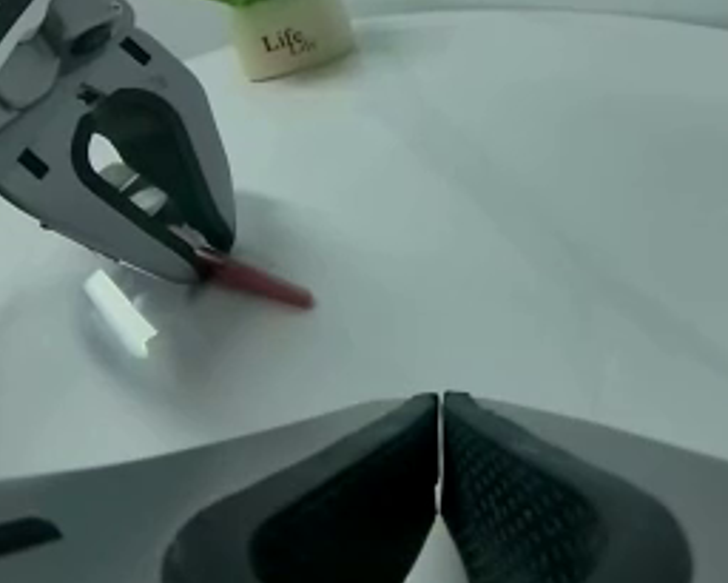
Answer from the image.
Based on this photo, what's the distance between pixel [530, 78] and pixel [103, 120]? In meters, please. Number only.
0.271
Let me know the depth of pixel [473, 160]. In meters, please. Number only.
0.225
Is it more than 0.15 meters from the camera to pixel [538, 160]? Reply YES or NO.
YES
